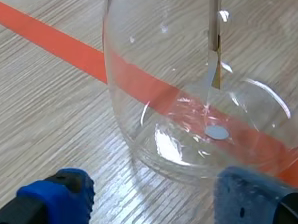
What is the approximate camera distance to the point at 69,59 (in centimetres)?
26.6

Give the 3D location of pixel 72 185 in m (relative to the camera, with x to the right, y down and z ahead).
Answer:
(-0.024, 0.023, 0.122)

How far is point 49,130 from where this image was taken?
0.721 ft

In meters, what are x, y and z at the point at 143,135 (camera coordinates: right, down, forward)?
(-0.003, 0.012, 0.195)

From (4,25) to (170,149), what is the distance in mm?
197

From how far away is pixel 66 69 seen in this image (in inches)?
10.14

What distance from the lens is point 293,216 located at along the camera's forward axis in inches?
3.94

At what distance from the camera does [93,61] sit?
260 millimetres

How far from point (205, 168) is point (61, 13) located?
188 millimetres

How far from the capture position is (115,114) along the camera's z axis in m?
0.219

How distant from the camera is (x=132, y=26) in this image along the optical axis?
5.89 inches

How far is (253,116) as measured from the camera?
20.3 centimetres

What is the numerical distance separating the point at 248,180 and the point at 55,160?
11.4 centimetres

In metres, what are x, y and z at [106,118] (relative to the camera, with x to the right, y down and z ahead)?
(-0.024, 0.004, 0.220)

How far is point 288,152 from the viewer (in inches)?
7.27

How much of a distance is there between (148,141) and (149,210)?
0.034 m

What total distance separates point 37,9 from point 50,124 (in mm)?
134
